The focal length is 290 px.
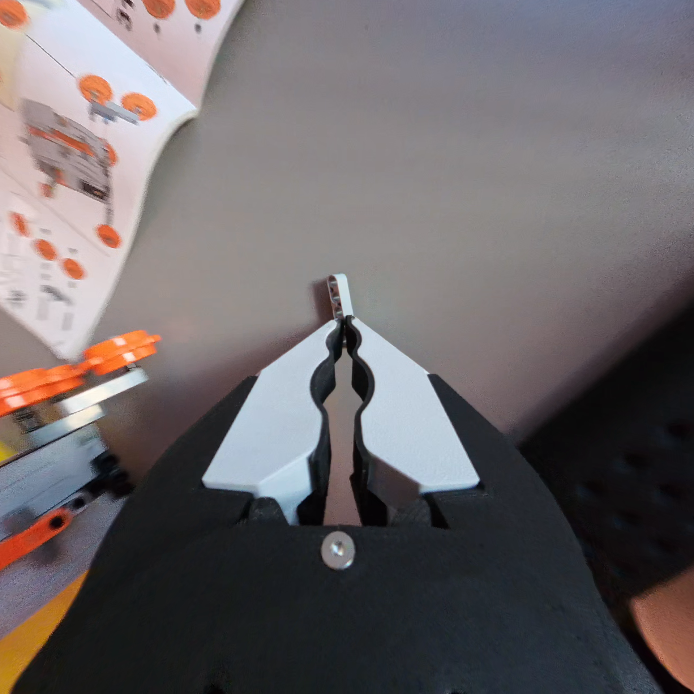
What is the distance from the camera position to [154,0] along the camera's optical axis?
0.132 meters

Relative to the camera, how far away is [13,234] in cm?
18.1

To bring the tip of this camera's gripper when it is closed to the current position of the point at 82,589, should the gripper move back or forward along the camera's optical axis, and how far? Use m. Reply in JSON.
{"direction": "back", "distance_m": 0.104}

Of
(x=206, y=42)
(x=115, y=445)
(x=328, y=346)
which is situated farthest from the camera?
(x=115, y=445)

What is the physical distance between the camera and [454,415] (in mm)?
81

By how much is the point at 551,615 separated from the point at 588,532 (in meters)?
0.151

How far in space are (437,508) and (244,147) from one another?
0.176m

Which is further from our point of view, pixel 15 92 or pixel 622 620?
pixel 622 620

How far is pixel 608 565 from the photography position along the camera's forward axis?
0.151m

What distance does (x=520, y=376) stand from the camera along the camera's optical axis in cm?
15.6

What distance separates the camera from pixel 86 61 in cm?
13.7

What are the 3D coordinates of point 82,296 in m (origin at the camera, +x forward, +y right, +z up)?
(0.186, -0.169, 0.032)

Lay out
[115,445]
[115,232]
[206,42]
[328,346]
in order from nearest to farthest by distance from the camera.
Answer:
1. [328,346]
2. [206,42]
3. [115,232]
4. [115,445]

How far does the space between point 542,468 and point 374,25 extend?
0.728 feet

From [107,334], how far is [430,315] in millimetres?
206

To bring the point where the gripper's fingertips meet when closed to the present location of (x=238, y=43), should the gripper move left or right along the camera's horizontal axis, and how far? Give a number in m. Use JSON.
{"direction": "left", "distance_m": 0.050}

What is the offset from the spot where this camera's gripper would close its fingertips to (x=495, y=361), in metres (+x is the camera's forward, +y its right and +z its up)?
(0.003, 0.080, -0.022)

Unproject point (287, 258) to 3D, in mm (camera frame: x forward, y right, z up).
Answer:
(160, -33, 49)

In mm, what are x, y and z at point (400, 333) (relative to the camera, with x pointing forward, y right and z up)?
(161, 29, 8)

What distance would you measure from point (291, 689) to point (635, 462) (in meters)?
0.173

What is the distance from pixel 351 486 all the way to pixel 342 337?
0.115m

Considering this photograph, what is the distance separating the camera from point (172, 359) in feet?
0.622

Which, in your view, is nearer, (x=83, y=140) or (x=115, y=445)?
(x=83, y=140)

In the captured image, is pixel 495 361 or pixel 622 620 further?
pixel 622 620

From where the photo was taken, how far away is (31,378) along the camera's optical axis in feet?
0.463

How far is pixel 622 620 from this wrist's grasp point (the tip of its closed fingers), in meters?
0.252

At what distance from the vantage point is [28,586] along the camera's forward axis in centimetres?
11.4
